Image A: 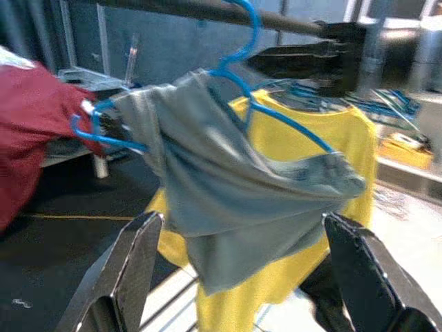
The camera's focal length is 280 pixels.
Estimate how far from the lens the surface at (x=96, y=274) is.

Close to 7.3 cm.

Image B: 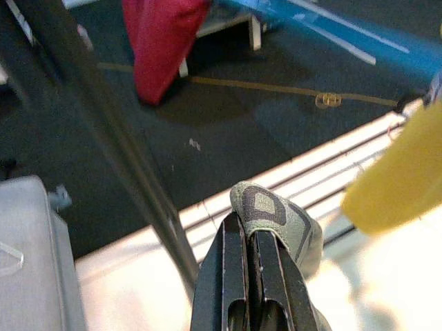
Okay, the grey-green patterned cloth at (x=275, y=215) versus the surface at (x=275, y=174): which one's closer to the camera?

I'd say the grey-green patterned cloth at (x=275, y=215).

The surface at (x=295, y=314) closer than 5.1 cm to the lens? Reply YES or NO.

NO

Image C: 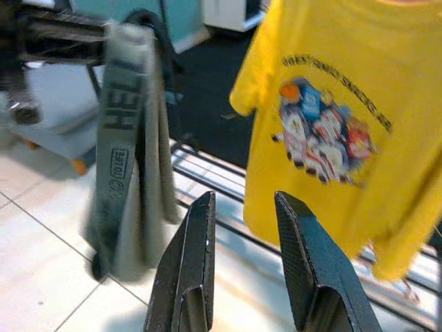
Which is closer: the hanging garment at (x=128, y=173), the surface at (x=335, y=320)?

It looks like the surface at (x=335, y=320) is nearer.

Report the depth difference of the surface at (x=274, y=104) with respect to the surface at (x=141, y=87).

It's 29.9 cm deeper.

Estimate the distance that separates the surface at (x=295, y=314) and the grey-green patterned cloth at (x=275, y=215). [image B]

Looks like 3.8 cm.

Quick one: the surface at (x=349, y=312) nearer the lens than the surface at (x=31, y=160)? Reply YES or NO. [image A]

YES

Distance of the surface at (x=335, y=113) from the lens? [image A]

54.8 cm, roughly.

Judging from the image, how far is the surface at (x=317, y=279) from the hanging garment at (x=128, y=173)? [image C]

19.6 cm

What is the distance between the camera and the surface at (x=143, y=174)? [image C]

Depth: 23.9 cm.

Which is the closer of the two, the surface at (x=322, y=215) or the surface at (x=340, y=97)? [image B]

The surface at (x=322, y=215) is closer to the camera.

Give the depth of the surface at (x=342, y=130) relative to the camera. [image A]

Depth: 57.3 cm.

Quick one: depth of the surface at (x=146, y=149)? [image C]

Looks like 23.1 cm.

